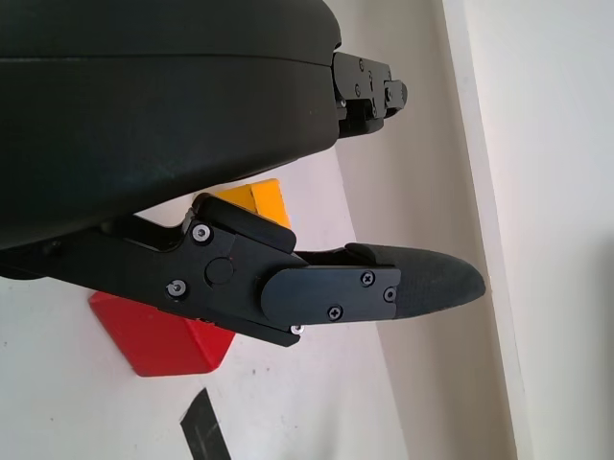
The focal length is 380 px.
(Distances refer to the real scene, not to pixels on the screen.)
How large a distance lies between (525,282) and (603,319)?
0.475ft

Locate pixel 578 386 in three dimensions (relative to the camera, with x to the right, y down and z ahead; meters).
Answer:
(0.489, 0.287, 0.670)

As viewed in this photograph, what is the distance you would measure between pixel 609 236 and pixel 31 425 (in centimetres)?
74.8

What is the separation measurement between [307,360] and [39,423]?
26.7 centimetres

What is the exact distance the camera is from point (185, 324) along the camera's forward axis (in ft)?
0.515

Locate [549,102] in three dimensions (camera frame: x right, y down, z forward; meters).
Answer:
(0.370, -0.190, 0.568)

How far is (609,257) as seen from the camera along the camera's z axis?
605 millimetres

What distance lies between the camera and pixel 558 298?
2.084 feet

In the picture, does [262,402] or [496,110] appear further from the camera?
[496,110]

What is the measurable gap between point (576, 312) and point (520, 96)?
0.377 m

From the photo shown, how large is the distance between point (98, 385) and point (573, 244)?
27.33 inches

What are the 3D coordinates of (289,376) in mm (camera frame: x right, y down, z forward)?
(-15, 132, 333)

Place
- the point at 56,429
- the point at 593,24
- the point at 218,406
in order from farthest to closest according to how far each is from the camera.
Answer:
the point at 593,24 > the point at 218,406 > the point at 56,429

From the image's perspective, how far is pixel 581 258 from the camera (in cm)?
61.3

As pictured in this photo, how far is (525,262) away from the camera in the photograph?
2.064 feet

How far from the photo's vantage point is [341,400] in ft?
1.450

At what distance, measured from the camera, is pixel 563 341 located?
65.2cm

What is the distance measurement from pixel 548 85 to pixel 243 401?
0.608m

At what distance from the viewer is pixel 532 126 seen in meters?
0.580

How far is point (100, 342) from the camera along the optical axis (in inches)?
6.37

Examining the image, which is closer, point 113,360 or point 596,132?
point 113,360

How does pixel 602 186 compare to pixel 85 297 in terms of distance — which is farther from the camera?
pixel 602 186

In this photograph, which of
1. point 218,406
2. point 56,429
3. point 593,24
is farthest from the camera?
point 593,24
